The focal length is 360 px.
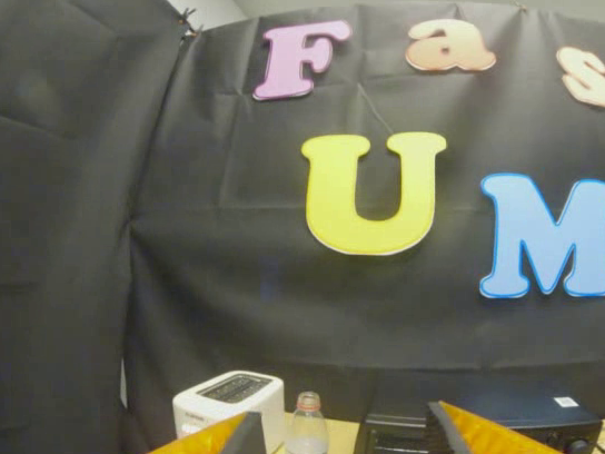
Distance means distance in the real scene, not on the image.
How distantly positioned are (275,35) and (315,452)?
1.32m

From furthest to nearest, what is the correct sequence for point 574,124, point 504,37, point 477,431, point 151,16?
1. point 151,16
2. point 504,37
3. point 574,124
4. point 477,431

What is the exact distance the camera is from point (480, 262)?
71.0cm

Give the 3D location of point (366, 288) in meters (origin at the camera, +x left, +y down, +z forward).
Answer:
(-0.143, 0.156, 0.776)

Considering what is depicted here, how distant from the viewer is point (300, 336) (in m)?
0.80

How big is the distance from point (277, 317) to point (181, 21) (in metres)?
1.42

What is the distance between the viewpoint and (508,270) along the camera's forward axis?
0.69 meters

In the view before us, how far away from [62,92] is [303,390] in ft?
3.54

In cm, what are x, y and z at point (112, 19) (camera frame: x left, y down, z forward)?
(66.3, -81.9, 89.0)

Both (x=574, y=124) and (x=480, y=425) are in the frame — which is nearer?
(x=480, y=425)

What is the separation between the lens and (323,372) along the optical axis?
766 millimetres

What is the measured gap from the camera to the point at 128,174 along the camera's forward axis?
92.5 centimetres

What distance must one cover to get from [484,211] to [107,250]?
3.045 ft

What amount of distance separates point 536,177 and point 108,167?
109.4 centimetres

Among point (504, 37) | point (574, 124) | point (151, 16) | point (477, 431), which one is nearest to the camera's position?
point (477, 431)

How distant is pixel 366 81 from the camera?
36.60 inches

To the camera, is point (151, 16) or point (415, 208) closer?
point (415, 208)

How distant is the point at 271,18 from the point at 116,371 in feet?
4.58

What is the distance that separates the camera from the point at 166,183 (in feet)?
3.21

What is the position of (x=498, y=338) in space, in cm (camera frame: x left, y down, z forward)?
(-43.2, 27.5, 66.3)

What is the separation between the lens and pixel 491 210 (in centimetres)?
72.6

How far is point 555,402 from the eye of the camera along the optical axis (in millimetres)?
369
